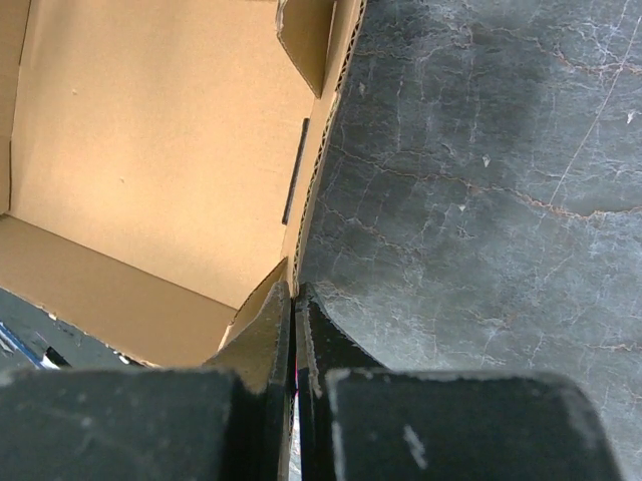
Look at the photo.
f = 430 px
| depth at point (196, 226) | 27.0 cm. |
| lens-to-point (546, 126) distance | 19.8 cm. |
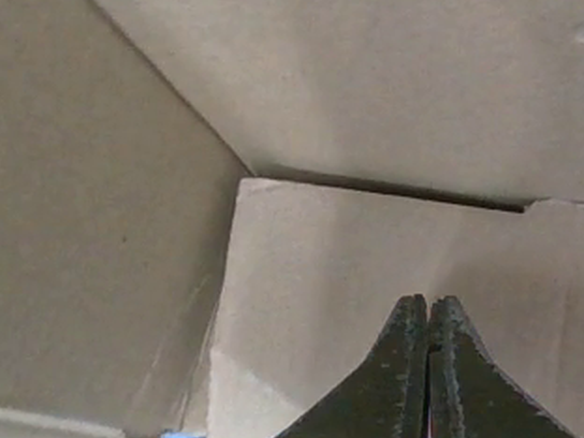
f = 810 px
| depth at point (365, 43) | 12.0 cm. |
| lens-to-point (277, 261) distance | 17.8 cm. |
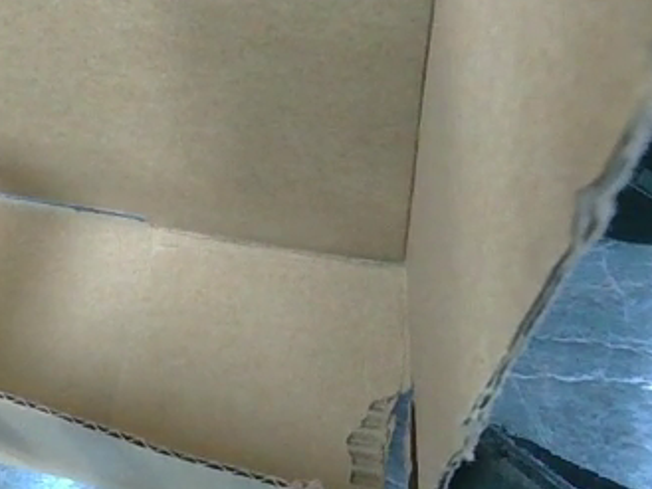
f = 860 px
| depth at point (215, 341) | 18.2 cm. |
| lens-to-point (355, 369) distance | 17.8 cm. |
